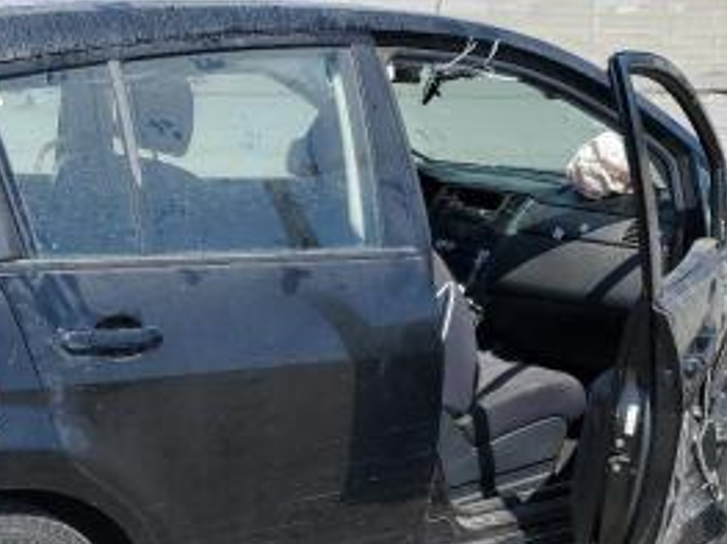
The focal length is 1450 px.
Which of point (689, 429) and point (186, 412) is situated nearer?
point (186, 412)

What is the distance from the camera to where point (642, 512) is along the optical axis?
3780 mm

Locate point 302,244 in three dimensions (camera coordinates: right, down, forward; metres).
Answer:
(-0.15, -0.07, 3.58)

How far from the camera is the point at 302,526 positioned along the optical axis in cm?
356

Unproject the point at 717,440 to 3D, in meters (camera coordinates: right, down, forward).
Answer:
(1.04, 0.50, 4.39)

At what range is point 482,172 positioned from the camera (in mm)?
5344

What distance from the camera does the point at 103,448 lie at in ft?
10.3

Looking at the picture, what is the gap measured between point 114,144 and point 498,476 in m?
1.61

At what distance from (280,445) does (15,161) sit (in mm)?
921

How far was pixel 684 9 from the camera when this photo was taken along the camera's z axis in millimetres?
25780

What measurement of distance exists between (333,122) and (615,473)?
118 cm

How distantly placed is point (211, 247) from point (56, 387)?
57 cm

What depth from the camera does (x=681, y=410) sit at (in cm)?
379

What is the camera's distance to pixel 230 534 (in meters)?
3.43

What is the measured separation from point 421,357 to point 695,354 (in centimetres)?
82

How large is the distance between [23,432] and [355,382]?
2.94 feet

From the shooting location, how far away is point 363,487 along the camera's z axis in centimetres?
365

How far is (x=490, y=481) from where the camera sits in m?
4.22

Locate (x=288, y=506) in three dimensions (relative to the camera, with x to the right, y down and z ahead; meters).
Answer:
(-0.18, 0.57, 3.52)

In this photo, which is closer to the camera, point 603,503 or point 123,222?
point 123,222

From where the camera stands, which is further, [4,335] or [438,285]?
[438,285]
